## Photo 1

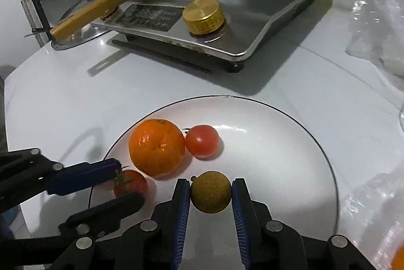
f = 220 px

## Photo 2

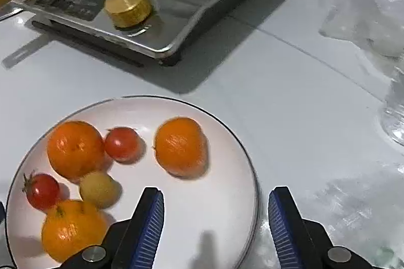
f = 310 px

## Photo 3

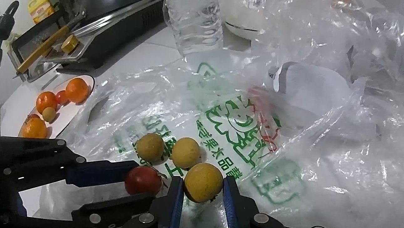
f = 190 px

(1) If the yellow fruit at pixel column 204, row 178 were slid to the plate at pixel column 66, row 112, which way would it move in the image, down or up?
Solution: up
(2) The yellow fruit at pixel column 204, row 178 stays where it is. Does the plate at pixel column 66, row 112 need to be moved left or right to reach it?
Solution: right
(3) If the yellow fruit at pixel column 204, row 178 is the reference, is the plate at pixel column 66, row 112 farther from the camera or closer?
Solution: farther
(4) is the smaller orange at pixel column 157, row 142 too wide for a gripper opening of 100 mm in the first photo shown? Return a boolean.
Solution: false
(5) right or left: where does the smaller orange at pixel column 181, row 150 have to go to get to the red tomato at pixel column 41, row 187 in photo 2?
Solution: left
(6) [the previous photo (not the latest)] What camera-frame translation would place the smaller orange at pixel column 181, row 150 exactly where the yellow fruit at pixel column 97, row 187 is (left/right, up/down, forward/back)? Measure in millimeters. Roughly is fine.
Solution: left 58, then down 26, then back 9
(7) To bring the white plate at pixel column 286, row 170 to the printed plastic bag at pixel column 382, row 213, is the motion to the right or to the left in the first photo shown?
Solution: right
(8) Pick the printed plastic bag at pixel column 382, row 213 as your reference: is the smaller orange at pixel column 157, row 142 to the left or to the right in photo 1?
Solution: left
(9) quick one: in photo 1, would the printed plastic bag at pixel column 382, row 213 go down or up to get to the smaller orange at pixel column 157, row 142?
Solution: up
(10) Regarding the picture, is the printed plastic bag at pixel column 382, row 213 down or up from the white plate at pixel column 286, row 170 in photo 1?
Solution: down
